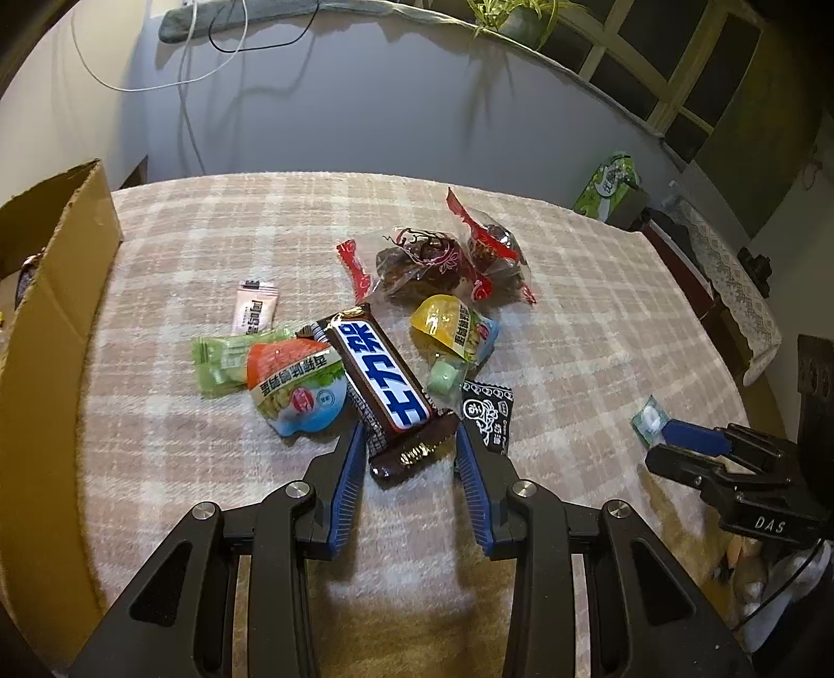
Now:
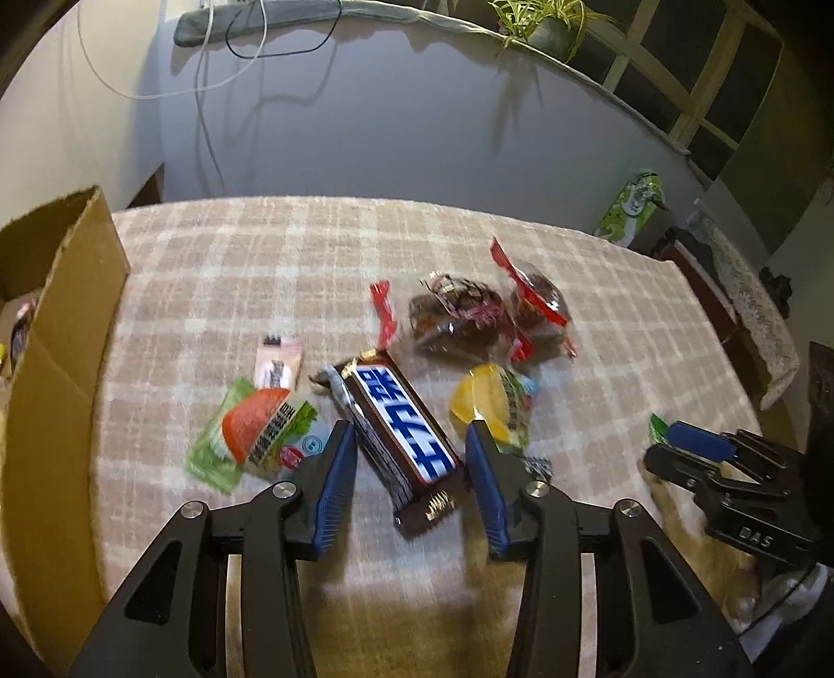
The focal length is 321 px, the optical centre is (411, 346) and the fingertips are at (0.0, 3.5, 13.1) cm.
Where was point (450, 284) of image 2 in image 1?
[412, 236]
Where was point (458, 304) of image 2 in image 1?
[422, 253]
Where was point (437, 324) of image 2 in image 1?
[404, 273]
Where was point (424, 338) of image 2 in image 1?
[394, 288]
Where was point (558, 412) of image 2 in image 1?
[518, 349]
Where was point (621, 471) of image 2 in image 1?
[587, 407]
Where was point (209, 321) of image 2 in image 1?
[195, 272]
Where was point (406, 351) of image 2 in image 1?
[379, 301]
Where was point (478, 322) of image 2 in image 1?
[441, 268]
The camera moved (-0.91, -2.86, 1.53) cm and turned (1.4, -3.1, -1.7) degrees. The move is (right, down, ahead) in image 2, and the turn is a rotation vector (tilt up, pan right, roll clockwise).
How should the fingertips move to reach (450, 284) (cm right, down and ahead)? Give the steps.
Same point in image 1: (412, 236)
Lens distortion: too large to triangulate
Depth ≈ 15.7 cm
Right of the camera = (x - centre x) × depth / focal length = (450 - 411) × 15.7 / 321 = 1.9 cm
Down from the camera = (y - centre y) × depth / focal length = (284 - 346) × 15.7 / 321 = -3.0 cm
From the fingertips = (right, down, depth) - fingertips = (1.9, -3.0, 15.7) - (0.0, 3.5, 13.1) = (1.9, -6.5, 2.6) cm
Between the fingers? no
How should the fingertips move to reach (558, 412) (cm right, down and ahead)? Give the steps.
Same point in image 1: (518, 349)
Lens distortion: too large to triangulate
Depth ≈ 16.3 cm
Right of the camera ≈ 8.2 cm
Down from the camera ≈ 3.7 cm
From the fingertips = (right, down, depth) - fingertips = (8.2, 3.7, 16.3) - (0.0, 3.5, 13.1) = (8.2, 0.2, 3.2) cm
Between the fingers? no
